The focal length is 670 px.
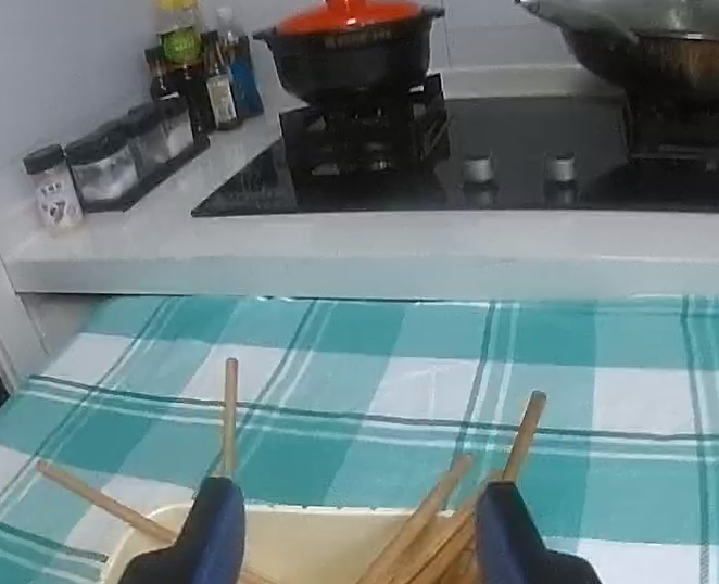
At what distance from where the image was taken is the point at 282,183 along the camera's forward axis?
2.576 ft

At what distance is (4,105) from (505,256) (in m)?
0.64

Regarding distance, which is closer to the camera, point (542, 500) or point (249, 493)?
point (542, 500)

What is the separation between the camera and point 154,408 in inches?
21.34

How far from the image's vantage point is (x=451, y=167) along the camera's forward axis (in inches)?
29.59

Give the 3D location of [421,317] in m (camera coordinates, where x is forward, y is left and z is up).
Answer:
(0.592, -0.055, -0.023)

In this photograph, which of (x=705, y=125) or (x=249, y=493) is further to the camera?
(x=705, y=125)

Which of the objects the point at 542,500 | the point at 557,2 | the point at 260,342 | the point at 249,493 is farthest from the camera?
the point at 260,342

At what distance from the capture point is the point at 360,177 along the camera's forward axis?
2.521 ft

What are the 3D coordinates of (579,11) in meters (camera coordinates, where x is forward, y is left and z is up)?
(0.502, -0.183, 0.236)

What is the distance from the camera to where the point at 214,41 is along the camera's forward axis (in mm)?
1034

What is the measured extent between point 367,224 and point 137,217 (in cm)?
31.1

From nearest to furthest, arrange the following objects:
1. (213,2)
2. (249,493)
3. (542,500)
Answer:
(542,500) → (249,493) → (213,2)

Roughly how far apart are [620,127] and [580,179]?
0.19 m

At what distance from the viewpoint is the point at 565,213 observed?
24.35 inches

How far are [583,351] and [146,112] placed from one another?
68.9cm

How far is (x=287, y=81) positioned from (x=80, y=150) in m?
0.28

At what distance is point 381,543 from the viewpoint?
0.860 feet

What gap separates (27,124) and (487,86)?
695 mm

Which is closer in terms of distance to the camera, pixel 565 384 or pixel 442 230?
pixel 565 384

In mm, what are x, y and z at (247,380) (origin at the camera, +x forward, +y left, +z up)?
(556, 95, -74)

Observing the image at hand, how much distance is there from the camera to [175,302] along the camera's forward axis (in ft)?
2.25

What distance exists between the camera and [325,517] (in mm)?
264
